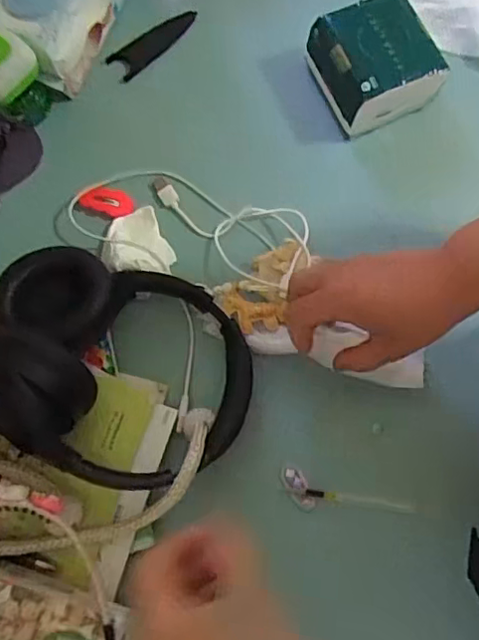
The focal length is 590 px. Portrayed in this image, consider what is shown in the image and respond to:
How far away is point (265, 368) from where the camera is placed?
1.583 feet

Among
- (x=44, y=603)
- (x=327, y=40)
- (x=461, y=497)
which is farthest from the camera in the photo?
(x=327, y=40)

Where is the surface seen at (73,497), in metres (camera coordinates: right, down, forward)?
(-0.120, 0.128, 0.437)

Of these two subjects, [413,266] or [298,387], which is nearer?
[413,266]

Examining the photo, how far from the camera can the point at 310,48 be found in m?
0.518

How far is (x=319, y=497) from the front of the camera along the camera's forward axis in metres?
0.460

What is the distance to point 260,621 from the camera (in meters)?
0.297

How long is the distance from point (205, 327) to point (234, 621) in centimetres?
24.5

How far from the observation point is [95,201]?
20.38 inches

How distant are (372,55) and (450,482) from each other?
348mm

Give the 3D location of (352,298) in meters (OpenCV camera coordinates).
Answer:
(0.079, -0.015, 0.408)

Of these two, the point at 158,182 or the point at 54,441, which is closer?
the point at 54,441

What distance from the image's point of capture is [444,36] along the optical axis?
0.556 m

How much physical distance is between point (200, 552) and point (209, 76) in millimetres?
430

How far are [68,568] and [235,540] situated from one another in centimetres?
16.7

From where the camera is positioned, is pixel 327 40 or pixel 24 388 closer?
pixel 24 388

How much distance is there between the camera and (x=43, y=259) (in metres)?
0.449

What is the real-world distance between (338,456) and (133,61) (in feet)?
1.338

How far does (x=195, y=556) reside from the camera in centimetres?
32.3

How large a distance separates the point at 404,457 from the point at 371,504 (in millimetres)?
44

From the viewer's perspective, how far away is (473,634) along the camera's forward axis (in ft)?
1.292

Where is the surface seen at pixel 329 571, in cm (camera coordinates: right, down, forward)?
(6.5, 18.2, 43.5)

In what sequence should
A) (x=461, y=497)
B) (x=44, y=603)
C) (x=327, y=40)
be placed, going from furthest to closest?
(x=327, y=40)
(x=461, y=497)
(x=44, y=603)
